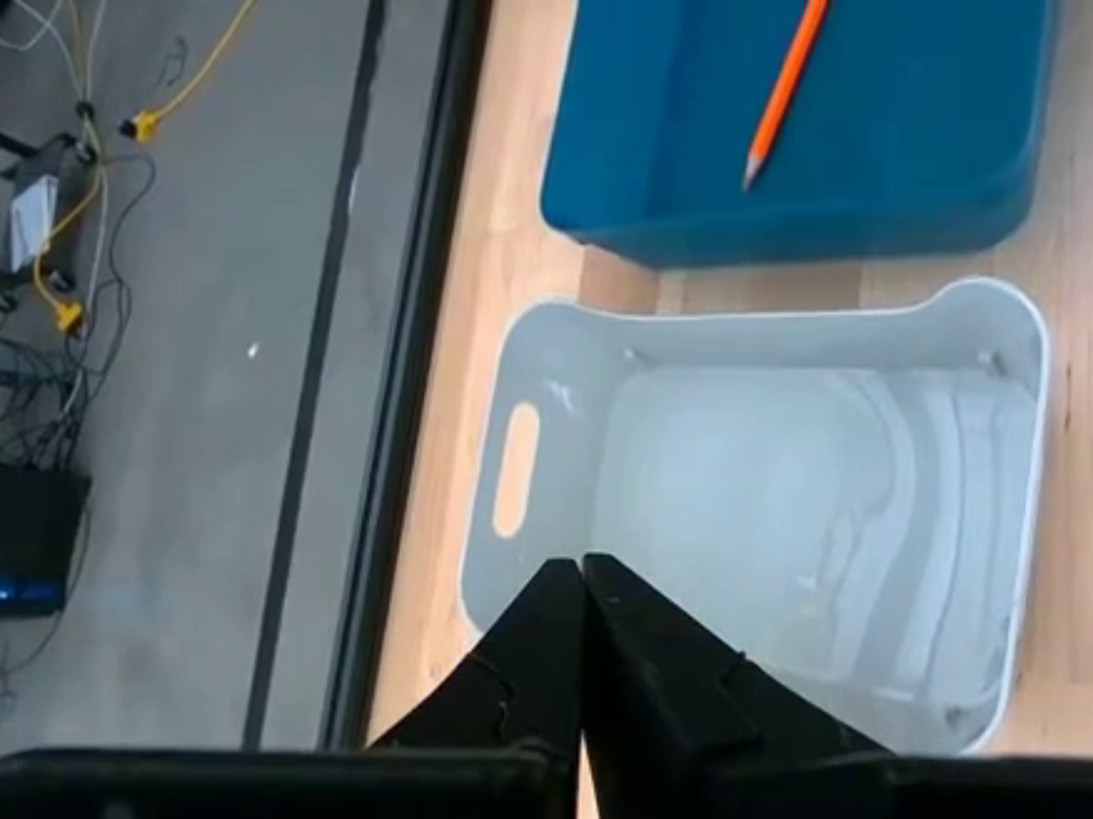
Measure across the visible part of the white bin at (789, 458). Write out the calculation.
Physical size ≈ 20.2 cm
Edges: (485, 444), (1033, 528)
Apparent size = √((1033 − 485)² + (528 − 444)²) = 554 px
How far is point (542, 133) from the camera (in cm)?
45.5
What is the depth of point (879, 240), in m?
0.302
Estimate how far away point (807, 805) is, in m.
0.047
